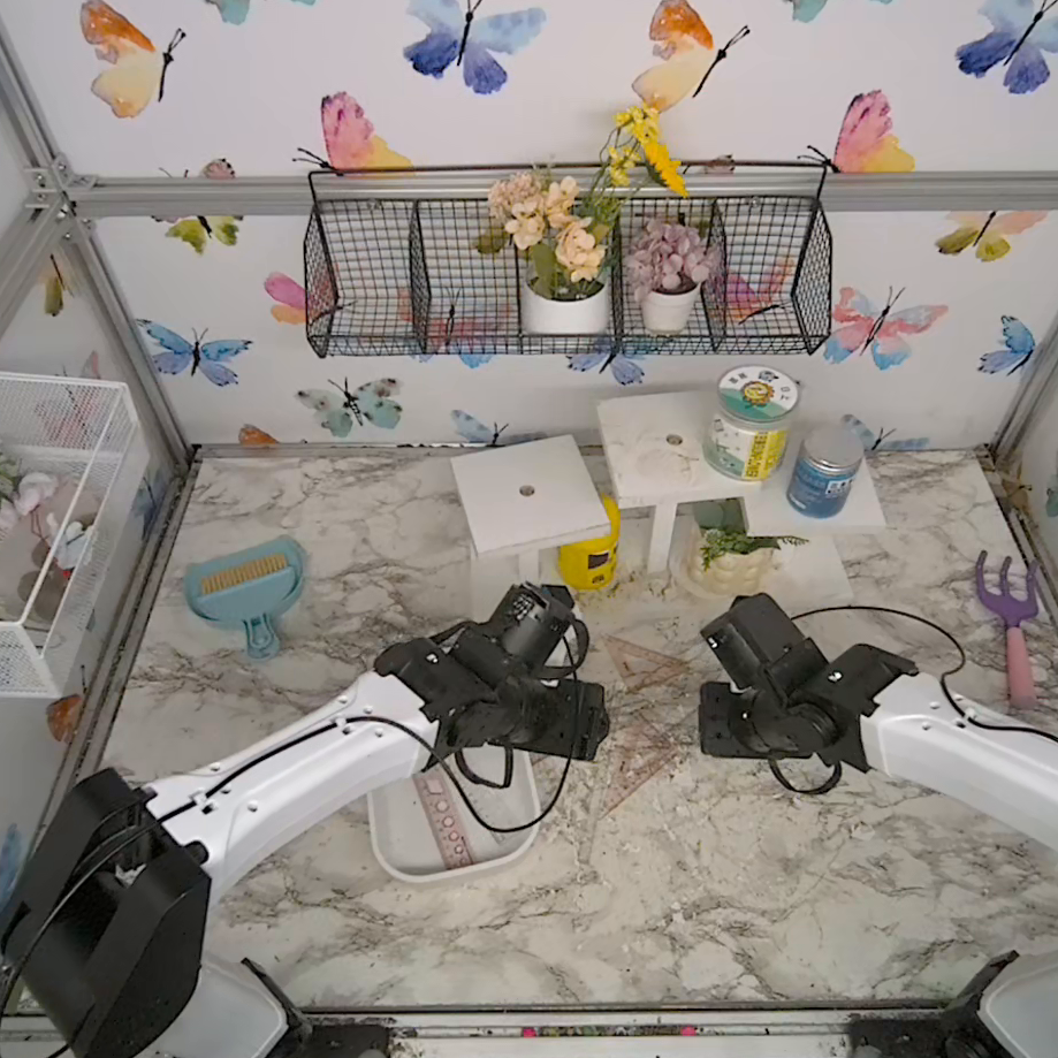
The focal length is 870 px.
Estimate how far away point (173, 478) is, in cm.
126.4
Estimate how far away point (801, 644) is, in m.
0.680
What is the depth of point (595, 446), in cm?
95.3
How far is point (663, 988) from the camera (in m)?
0.803
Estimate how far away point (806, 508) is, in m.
0.943
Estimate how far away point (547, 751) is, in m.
0.743
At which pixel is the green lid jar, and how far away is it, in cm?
(748, 434), 84.1 cm
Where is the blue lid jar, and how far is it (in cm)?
(820, 480), 90.4 cm
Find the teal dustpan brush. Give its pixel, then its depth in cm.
(233, 591), 107.3 cm
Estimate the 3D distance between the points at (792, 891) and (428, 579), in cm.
55.0
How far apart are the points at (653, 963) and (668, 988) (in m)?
0.025
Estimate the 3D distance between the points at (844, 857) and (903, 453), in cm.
61.3
